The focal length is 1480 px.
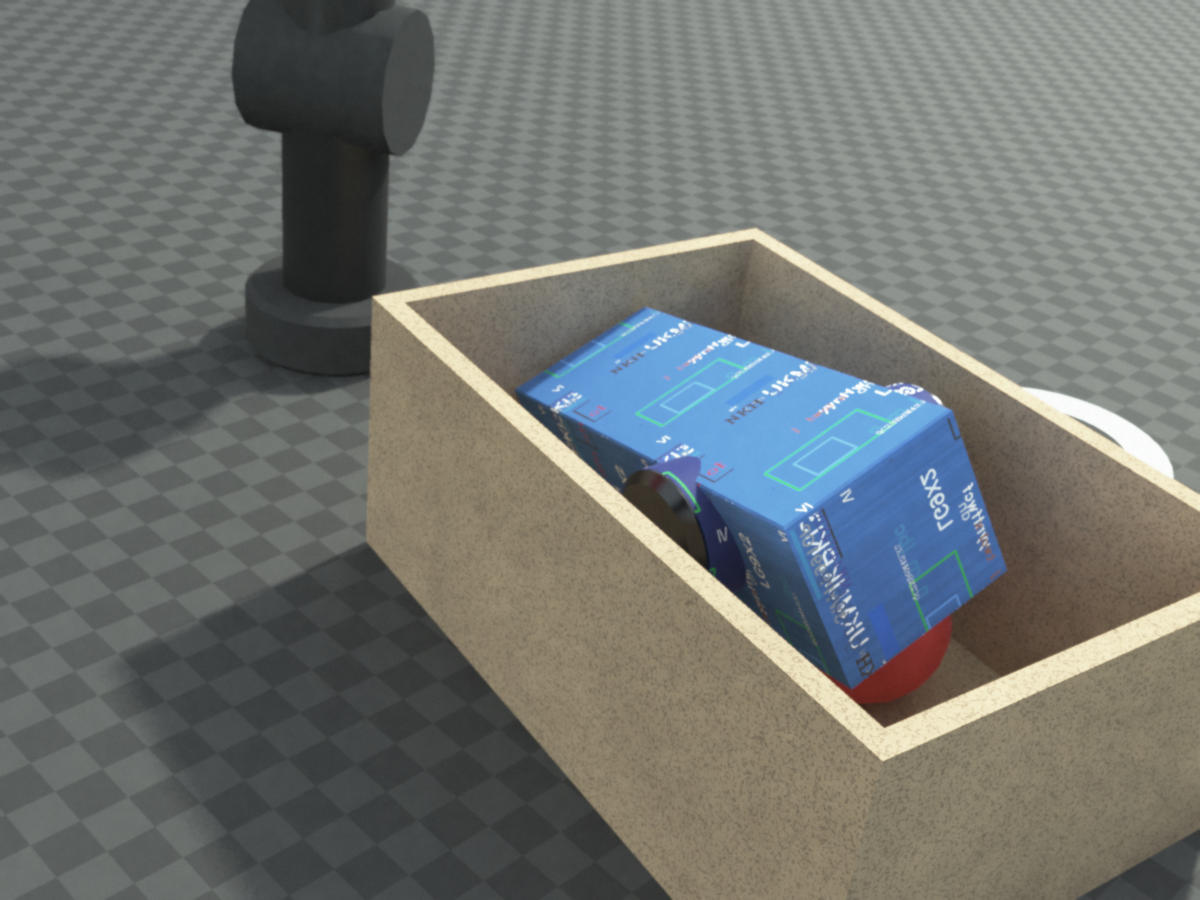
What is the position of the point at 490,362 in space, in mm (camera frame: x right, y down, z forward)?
(-47, -38, 633)

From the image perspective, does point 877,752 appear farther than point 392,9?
No

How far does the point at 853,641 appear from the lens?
49.2cm

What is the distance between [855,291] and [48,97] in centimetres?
71.2

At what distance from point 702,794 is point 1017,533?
19.7 centimetres

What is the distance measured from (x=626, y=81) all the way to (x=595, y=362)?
69.7cm

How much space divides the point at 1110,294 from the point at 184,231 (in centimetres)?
60.1

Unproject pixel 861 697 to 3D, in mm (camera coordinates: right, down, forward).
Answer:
(101, 95, 567)

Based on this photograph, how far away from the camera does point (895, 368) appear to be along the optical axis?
62.6 cm

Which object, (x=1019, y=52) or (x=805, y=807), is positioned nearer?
(x=805, y=807)

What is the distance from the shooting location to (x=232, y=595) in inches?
24.11

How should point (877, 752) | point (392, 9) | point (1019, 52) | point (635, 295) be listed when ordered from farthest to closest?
1. point (1019, 52)
2. point (392, 9)
3. point (635, 295)
4. point (877, 752)

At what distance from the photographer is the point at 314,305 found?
2.525ft

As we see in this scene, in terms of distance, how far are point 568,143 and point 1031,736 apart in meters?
0.775

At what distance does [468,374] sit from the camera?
546mm

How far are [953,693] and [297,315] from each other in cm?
37.9

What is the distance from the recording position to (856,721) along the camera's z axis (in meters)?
0.401

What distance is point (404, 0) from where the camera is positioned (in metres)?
1.421

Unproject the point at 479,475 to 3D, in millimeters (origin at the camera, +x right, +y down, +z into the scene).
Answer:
(-45, 9, 548)

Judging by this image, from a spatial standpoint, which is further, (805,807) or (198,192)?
(198,192)

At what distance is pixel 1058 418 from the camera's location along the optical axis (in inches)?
22.21

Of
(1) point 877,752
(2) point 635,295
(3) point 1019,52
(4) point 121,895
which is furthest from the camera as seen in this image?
(3) point 1019,52

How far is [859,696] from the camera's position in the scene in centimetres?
56.7
